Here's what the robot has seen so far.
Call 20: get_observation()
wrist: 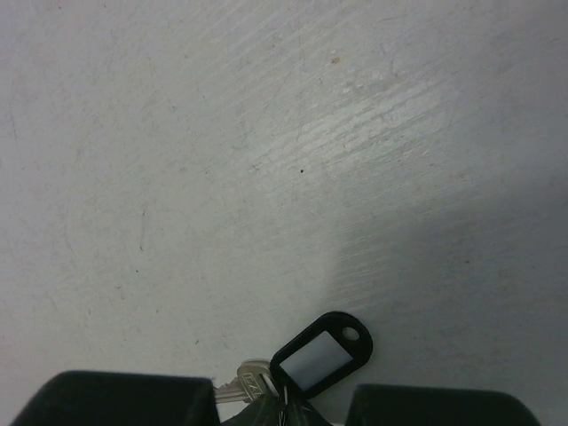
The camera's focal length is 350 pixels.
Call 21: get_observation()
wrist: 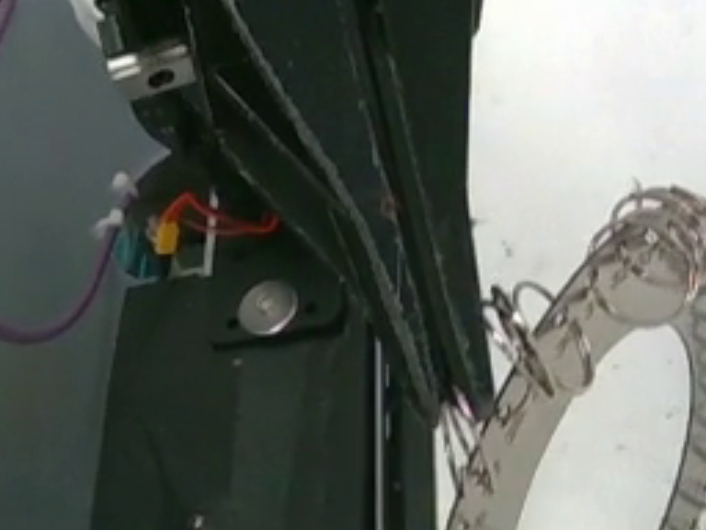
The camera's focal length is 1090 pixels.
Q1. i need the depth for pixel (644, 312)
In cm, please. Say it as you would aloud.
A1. twenty-one centimetres

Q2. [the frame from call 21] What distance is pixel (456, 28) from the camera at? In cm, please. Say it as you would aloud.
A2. seventeen centimetres

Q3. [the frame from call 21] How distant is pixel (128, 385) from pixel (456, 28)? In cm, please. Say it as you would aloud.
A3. thirty-seven centimetres

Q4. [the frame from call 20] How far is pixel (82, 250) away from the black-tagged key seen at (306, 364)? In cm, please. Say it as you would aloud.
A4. fourteen centimetres

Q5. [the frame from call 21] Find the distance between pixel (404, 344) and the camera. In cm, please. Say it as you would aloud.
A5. nineteen centimetres

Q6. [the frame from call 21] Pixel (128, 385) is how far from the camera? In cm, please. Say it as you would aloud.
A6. fifty-one centimetres

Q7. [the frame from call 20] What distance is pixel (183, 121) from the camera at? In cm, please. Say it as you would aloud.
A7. twelve centimetres

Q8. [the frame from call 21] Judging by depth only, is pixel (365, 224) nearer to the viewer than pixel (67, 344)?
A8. yes

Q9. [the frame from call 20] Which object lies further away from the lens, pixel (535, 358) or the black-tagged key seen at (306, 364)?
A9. the black-tagged key seen at (306, 364)

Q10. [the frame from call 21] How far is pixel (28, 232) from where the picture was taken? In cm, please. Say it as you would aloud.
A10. sixty centimetres

